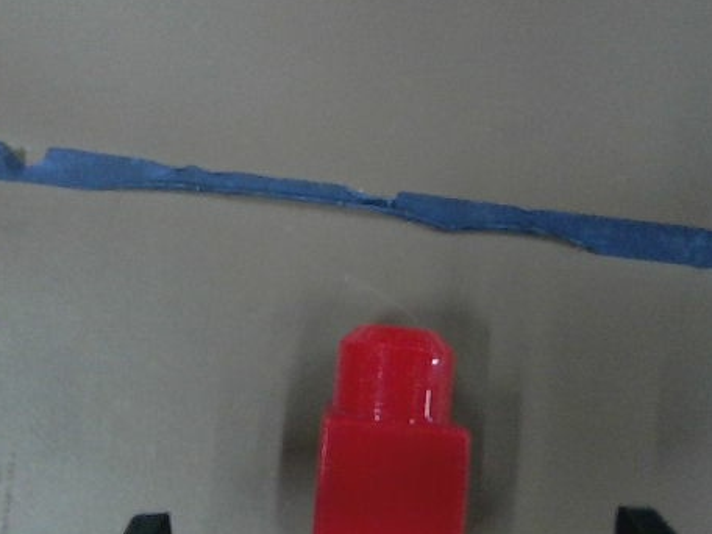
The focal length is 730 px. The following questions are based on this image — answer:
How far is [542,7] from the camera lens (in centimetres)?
19.3

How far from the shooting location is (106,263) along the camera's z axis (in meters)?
0.183

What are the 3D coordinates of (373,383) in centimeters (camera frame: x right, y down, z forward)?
(0.4, 2.5, 15.9)

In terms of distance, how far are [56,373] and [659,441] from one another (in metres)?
0.154

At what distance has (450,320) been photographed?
186 mm

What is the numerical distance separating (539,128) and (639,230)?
0.121ft

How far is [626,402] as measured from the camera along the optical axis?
0.614 feet

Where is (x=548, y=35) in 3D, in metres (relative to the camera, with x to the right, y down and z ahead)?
(0.051, -0.061, 0.192)

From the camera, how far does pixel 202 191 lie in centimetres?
18.6

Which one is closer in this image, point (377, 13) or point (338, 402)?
point (338, 402)

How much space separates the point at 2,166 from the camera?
0.184 meters

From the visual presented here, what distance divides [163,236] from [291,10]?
0.223 feet

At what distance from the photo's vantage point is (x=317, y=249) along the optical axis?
18.6 cm

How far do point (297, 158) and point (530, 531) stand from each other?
0.366 feet

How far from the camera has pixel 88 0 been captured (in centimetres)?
18.7

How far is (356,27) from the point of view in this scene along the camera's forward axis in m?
0.190

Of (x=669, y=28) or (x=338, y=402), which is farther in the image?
(x=669, y=28)

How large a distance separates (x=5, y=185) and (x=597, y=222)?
6.00 inches

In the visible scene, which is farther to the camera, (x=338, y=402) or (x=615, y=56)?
(x=615, y=56)

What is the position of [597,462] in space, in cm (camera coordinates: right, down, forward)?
(6.1, 5.0, 18.6)

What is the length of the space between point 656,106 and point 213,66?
116 mm
